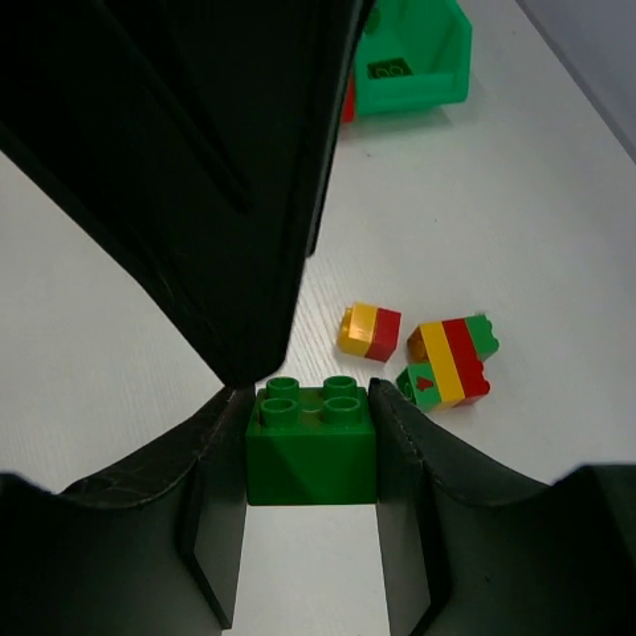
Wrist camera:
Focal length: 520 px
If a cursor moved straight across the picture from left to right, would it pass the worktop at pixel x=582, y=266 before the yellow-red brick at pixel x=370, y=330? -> no
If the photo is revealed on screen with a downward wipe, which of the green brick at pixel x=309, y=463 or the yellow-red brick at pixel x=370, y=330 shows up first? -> the yellow-red brick
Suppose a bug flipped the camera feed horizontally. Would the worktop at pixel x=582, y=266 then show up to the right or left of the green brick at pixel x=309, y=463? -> left
